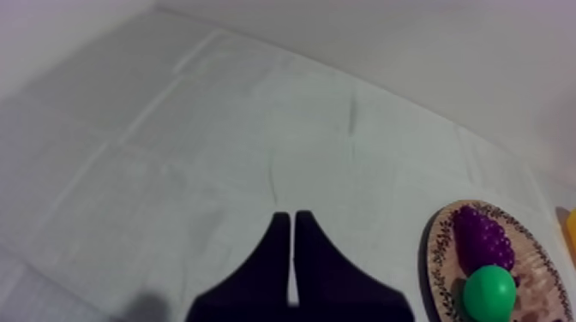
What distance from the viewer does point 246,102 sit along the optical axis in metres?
0.496

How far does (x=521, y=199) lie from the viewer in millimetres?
530

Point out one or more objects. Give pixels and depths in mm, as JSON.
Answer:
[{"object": "grapes", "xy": [481, 237], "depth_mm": 347}, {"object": "board", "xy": [441, 258], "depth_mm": 355}]

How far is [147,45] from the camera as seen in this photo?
1.775 feet

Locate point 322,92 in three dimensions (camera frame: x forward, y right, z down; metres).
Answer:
(0.573, 0.061, -0.124)

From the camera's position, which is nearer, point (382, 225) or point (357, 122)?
point (382, 225)

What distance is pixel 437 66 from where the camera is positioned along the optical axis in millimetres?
595

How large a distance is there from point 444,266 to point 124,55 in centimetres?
58.3

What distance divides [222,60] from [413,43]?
0.365 m

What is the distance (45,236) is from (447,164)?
0.588 m

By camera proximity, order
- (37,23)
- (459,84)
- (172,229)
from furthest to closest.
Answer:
(459,84) → (37,23) → (172,229)

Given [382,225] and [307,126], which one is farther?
[307,126]

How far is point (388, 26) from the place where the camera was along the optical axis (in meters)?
0.577

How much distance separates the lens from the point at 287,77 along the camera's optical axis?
0.578 metres

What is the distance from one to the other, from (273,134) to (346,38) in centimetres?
29.1

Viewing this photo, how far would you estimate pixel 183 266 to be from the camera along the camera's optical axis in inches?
11.26

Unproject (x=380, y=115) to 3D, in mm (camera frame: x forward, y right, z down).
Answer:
(573, 165, -87)

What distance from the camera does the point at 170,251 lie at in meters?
0.293
